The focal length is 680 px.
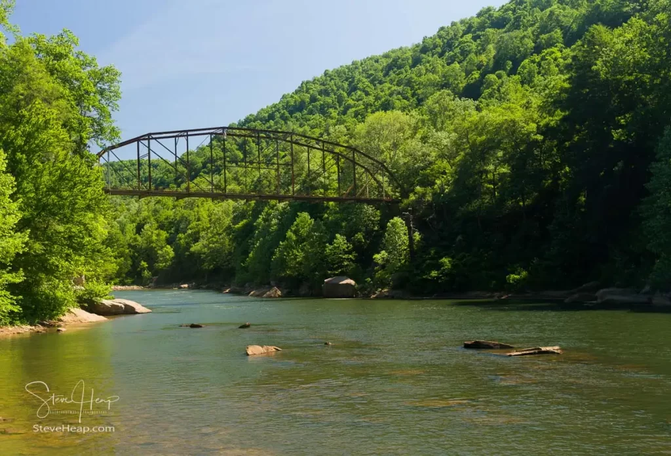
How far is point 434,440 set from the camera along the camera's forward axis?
14.1 meters

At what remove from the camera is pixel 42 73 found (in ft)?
143

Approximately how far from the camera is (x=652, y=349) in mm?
25609

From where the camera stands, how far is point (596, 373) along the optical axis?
834 inches

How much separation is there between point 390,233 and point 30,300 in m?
43.5

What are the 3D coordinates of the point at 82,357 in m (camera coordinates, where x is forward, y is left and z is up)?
(26.84, 10.04, -5.14)

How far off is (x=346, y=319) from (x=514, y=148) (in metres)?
31.6

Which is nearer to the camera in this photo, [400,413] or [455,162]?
[400,413]

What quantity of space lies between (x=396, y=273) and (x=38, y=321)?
4051 centimetres

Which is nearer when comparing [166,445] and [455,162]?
[166,445]

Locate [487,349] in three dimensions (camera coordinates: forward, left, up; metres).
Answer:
(27.22, -6.10, -4.87)

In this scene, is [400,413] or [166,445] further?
[400,413]

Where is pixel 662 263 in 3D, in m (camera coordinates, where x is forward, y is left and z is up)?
(45.34, -21.92, -2.37)

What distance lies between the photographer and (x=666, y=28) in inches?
2041

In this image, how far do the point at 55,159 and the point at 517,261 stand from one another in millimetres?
42755

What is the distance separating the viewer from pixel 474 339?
3080 centimetres

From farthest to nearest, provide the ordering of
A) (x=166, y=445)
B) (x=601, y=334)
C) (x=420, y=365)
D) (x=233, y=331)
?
(x=233, y=331) → (x=601, y=334) → (x=420, y=365) → (x=166, y=445)

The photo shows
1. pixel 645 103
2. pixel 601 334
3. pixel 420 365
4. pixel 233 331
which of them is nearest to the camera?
pixel 420 365

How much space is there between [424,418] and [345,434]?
217cm

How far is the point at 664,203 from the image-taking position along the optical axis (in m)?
45.2

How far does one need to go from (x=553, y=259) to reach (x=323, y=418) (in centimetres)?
4731

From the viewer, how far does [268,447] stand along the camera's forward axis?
13820 mm

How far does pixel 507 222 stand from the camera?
71.7 metres
